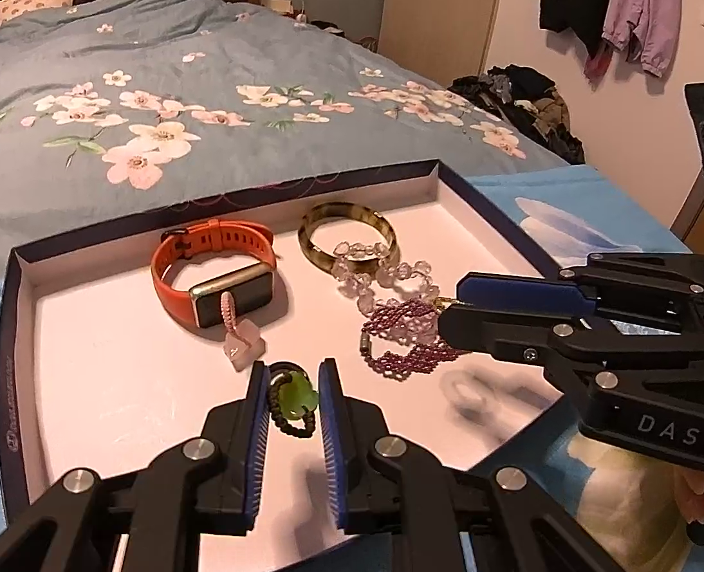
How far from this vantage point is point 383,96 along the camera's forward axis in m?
0.760

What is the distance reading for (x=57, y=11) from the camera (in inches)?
40.38

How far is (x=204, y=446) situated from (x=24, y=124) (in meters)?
0.568

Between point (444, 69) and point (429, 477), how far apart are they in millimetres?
2280

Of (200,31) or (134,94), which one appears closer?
(134,94)

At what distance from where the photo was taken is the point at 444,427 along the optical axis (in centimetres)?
17.3

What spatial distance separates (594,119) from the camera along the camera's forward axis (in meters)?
1.312

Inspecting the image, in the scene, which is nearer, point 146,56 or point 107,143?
point 107,143

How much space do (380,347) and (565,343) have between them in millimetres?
102

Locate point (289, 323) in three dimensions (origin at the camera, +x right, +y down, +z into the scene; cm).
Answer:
(-3.1, 1.9, 19.7)

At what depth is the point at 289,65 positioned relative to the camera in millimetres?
845

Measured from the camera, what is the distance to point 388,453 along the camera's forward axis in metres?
0.080

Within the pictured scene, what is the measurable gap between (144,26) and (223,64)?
2.110ft

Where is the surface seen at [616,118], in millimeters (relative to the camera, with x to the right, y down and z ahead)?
(1089, -635, 1218)

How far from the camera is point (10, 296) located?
0.141m

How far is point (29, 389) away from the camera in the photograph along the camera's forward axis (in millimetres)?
132

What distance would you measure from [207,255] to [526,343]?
17.5 cm

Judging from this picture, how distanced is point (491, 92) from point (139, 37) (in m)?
1.364

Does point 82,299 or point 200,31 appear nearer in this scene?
point 82,299

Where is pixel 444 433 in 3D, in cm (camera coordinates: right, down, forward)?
(4.4, 6.7, 17.1)

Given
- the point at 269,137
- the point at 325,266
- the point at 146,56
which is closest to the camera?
the point at 325,266

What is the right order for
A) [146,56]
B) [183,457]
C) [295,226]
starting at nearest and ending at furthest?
[183,457] < [295,226] < [146,56]

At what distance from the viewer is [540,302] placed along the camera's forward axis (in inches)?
5.88
